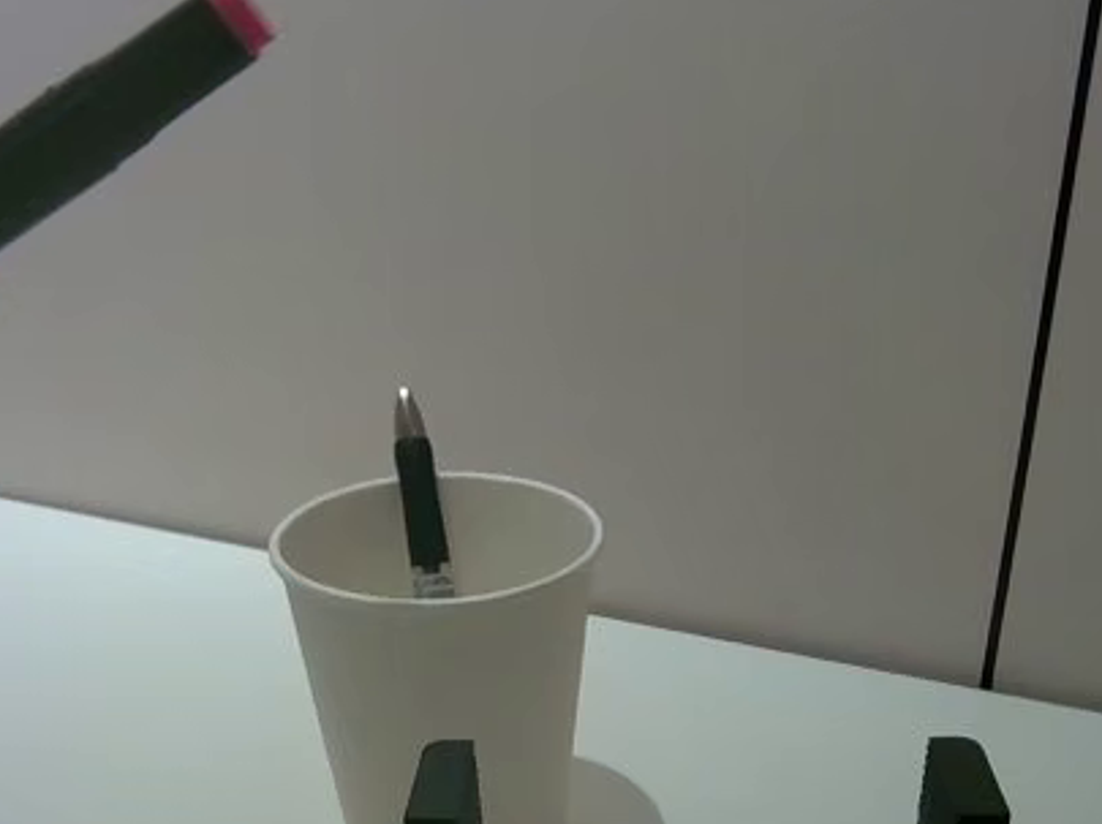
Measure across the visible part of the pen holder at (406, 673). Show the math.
Actual span ~ 7.2 cm
Opposite edges: (308, 675), (575, 709)
Span in the image = sqrt((575 - 308)**2 + (709 - 675)**2) = 269 px
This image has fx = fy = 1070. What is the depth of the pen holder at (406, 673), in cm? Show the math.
Distance = focal length * actual span / span in the image = 1070 * 7.2 / 269 = 28.6 cm
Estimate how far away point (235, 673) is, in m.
0.437
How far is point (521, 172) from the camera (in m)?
0.427
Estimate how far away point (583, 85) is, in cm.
40.5
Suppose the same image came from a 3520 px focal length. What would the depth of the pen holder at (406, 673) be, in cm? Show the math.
Distance = focal length * actual span / span in the image = 3520 * 7.2 / 269 = 94.2 cm
